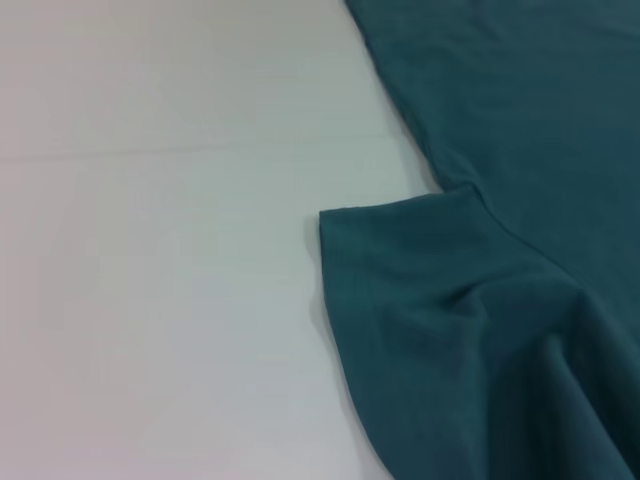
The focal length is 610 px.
Tell me how far into the scene the spot at pixel x=329, y=313 sits, measured from the camera. Report lengths in metres.
0.270 m
Say the depth of the spot at pixel x=527, y=419. Report lengths in metres.
0.245 m
Range to the spot at pixel x=313, y=365 in metres?
0.250 m
Find the distance between the spot at pixel x=309, y=35 and the camera. Report lengths in metres.
0.454 m
Could you check which is nearer to the camera, the spot at pixel x=44, y=431 or the spot at pixel x=538, y=333?
the spot at pixel x=44, y=431
From the camera, how far is the spot at pixel x=114, y=373 in metres?
0.240 m
Between the spot at pixel x=329, y=313 and the spot at pixel x=313, y=365, what's the distance in metres?
0.029 m
